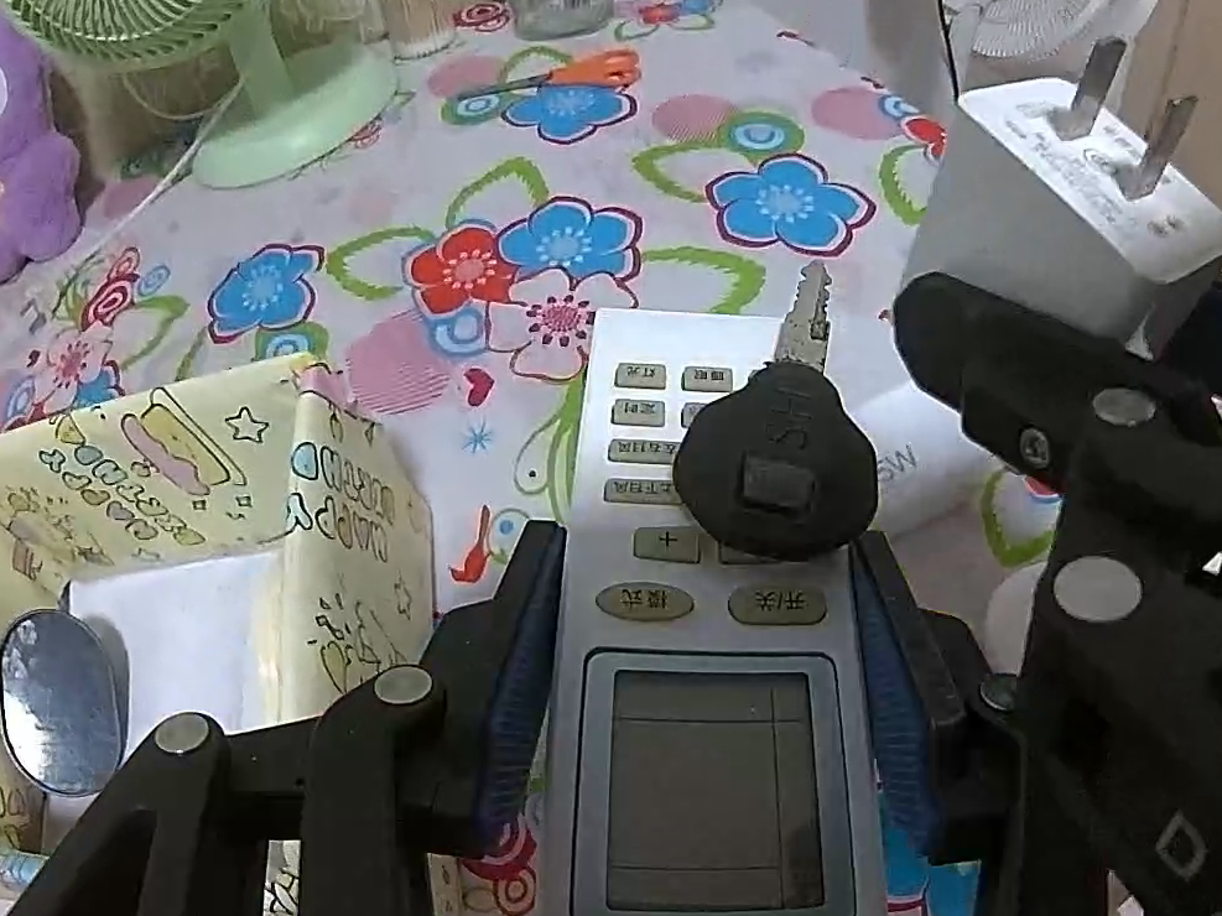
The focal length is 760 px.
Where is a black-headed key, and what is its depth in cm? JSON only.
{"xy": [775, 473], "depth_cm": 10.6}
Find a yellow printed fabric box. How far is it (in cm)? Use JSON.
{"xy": [232, 462], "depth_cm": 21.2}
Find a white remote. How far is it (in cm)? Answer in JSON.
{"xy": [713, 836], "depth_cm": 8.1}
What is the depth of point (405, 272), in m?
0.367
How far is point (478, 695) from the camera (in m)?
0.077
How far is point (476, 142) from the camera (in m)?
0.442
